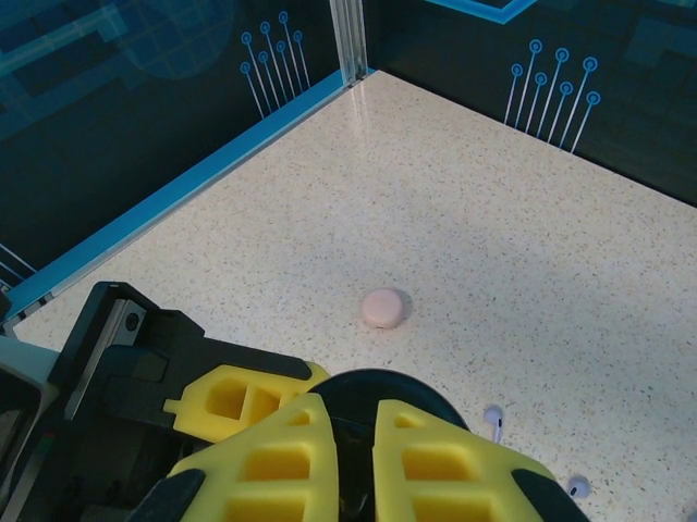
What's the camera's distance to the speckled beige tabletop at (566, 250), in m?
0.514
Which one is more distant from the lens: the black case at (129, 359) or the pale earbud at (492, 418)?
pale earbud
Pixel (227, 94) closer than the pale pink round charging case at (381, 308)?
No
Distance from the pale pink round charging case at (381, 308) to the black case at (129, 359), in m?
0.369
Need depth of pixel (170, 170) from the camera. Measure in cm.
68.2
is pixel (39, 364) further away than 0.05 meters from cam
Yes
